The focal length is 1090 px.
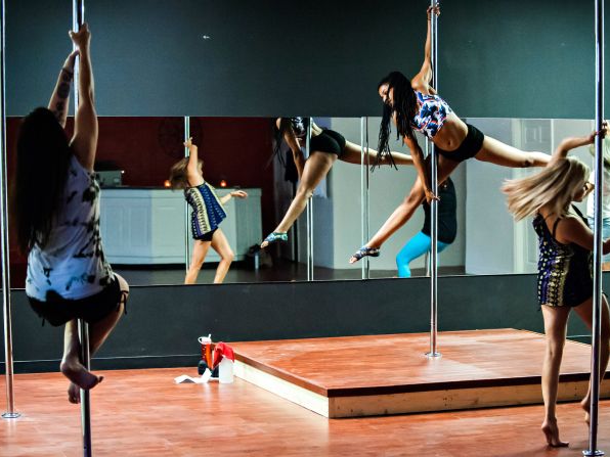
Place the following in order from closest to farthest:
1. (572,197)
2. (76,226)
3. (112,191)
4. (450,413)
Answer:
(76,226)
(572,197)
(450,413)
(112,191)

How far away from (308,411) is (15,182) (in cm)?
339

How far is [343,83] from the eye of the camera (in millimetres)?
9347

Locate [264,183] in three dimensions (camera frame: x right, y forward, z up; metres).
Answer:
(-0.33, 8.98, 0.37)

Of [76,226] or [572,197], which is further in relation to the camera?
[572,197]

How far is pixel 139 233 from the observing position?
8801 mm

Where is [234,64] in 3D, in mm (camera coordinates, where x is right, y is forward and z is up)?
(-589, 9154, 1375)

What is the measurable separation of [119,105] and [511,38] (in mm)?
3569

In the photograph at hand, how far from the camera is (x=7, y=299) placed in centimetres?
630

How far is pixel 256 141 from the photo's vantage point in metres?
9.03

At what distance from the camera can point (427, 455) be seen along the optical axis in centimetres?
596

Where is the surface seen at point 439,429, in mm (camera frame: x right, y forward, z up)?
(816, 6587, -1223)

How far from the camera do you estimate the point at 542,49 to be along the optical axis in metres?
9.91

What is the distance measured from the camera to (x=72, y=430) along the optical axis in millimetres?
6685

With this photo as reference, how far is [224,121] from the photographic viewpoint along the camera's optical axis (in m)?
8.98

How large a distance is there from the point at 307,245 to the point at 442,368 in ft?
6.66

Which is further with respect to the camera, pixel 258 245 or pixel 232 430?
pixel 258 245

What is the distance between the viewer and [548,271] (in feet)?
19.4

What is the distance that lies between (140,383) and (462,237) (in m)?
3.07

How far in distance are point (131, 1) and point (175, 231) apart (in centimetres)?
194

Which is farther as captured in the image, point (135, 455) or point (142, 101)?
point (142, 101)

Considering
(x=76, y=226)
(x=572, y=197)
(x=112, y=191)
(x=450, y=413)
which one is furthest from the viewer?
(x=112, y=191)

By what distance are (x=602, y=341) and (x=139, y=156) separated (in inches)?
167
